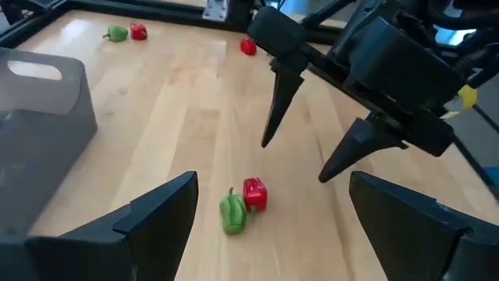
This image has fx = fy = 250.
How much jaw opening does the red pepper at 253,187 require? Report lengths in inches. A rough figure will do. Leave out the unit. 1
